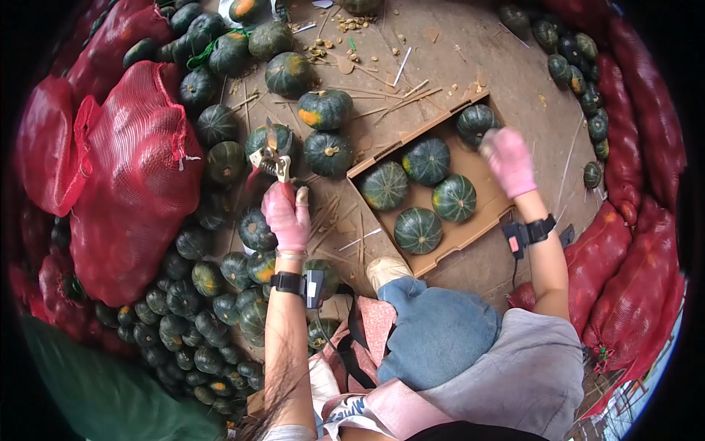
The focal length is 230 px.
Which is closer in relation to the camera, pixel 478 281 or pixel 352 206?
pixel 352 206

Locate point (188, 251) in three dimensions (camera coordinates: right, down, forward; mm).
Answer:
(-366, 65, 419)

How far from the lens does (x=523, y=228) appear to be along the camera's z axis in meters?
0.29

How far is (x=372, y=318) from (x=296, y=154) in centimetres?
36.2

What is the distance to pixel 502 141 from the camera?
289 mm

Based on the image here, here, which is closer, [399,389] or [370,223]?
[399,389]

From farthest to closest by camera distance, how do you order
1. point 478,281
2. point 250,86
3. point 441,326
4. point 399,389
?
point 478,281, point 250,86, point 441,326, point 399,389

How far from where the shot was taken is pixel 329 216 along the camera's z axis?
493 millimetres

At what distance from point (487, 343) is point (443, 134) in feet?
1.32

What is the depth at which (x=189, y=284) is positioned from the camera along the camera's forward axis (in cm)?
48.0

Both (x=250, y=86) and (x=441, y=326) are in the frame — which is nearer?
(x=441, y=326)

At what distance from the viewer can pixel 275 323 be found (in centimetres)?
33.0

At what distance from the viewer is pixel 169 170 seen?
237mm

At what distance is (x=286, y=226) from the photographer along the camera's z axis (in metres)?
0.37

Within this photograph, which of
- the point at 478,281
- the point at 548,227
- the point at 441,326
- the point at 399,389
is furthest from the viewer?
the point at 478,281

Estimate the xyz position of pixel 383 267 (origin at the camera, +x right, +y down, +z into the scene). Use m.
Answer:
(0.079, 0.098, 0.487)

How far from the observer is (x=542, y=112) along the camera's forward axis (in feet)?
1.29

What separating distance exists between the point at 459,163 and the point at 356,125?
0.27 m

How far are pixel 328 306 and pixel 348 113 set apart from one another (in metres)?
0.47

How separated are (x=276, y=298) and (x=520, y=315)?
0.36m

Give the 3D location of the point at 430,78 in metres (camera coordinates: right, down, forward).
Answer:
(0.180, -0.315, 0.390)

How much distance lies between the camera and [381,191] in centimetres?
40.3

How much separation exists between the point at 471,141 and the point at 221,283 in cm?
68.4
